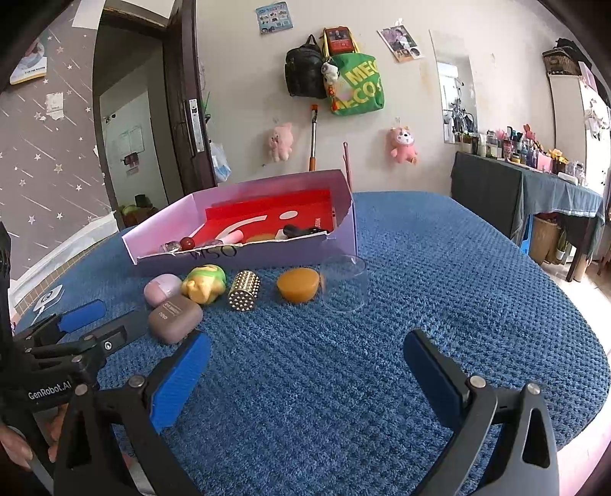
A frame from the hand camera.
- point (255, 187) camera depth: 16.7 inches.
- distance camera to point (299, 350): 6.2 inches.
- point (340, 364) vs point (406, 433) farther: Point (340, 364).
